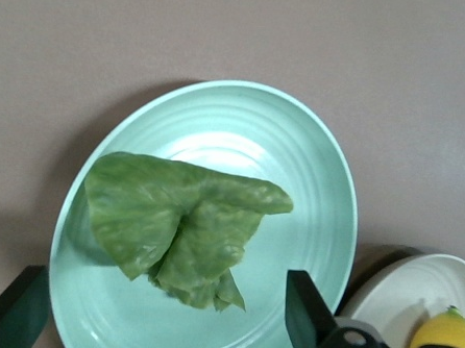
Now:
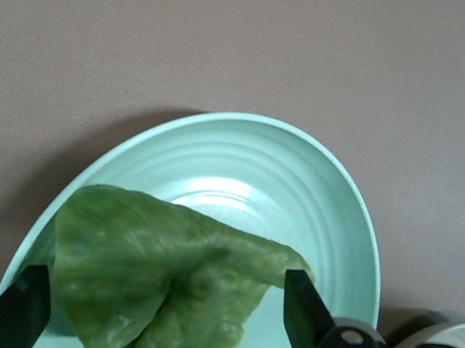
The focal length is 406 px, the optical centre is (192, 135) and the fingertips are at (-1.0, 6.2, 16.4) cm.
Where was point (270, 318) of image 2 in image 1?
[266, 240]
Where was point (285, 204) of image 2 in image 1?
[272, 150]
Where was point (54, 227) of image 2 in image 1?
[84, 188]
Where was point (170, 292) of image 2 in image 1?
[180, 225]
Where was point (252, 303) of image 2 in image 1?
[250, 230]
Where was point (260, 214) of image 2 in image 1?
[251, 160]
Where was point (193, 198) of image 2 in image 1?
[192, 151]
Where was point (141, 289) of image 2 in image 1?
[156, 225]
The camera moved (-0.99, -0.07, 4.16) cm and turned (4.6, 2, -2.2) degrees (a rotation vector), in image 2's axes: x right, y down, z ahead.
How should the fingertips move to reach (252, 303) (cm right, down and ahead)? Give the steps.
Match in image 1: (250, 230)
Lens distortion: small
Without the rotation = (250, 230) rotated by (-4.6, -2, 2.2) degrees = (232, 267)
Disparity in y = 267 - 303 = -36 px
Pixels from centre = 267 - 135 = 132 px
Depth = (focal length * move down - pixels from centre * move ahead) / disparity = (406 * (-0.07) - 132 * 4.16) / (-36) = (-28.42 - 549.12) / (-36) = -577.54 / (-36) = 16.0 cm
Right of the camera = (x - centre x) * depth / focal length = (252 - 192) * 16.0 / 406 = 2.4 cm
Down from the camera = (y - centre y) * depth / focal length = (303 - 135) * 16.0 / 406 = 6.6 cm
Offset = (right, down, depth) - fingertips = (2.4, 6.6, 16.0) - (-1.0, 6.2, 16.4) = (3.4, 0.4, -0.4) cm
Between the fingers? maybe
